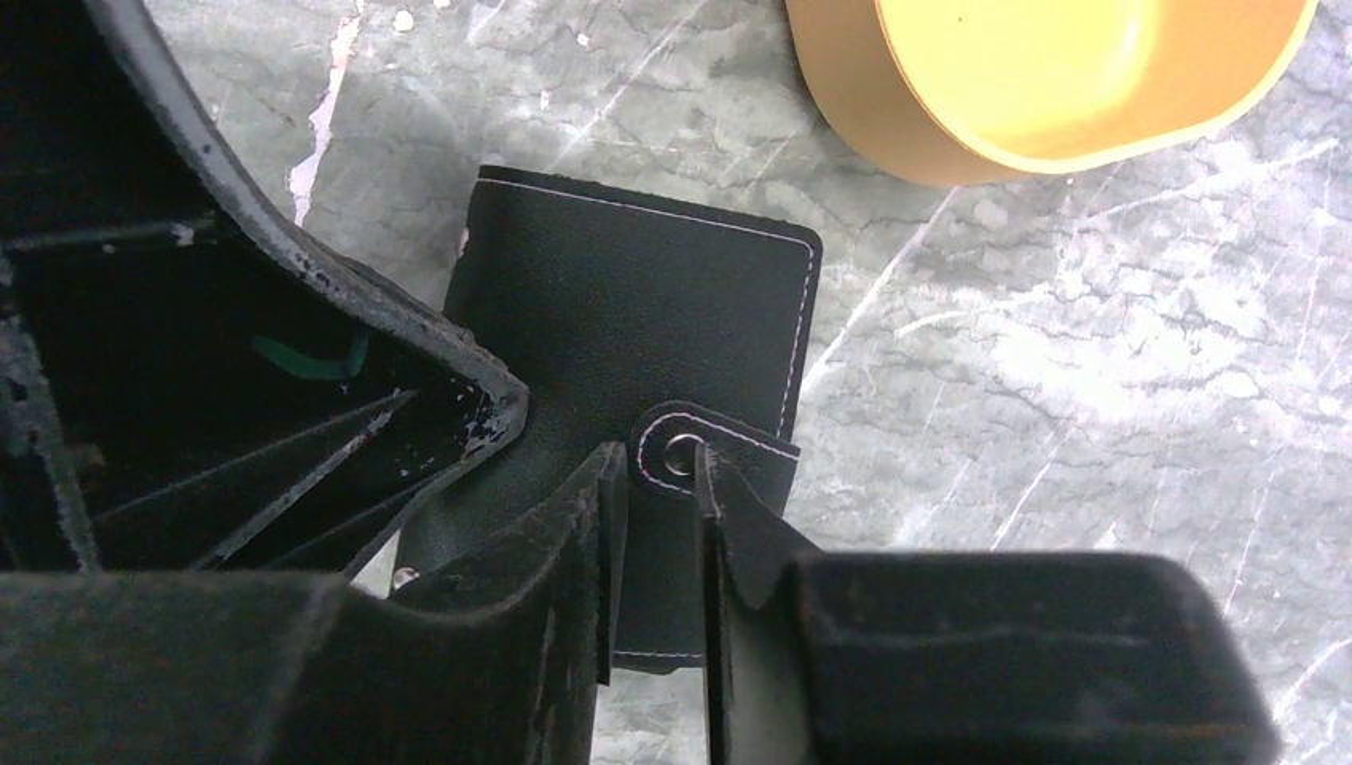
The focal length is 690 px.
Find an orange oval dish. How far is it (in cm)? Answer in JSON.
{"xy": [978, 91], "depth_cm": 16.7}
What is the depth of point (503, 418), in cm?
13.3
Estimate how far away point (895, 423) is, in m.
0.181
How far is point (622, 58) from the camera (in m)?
0.150
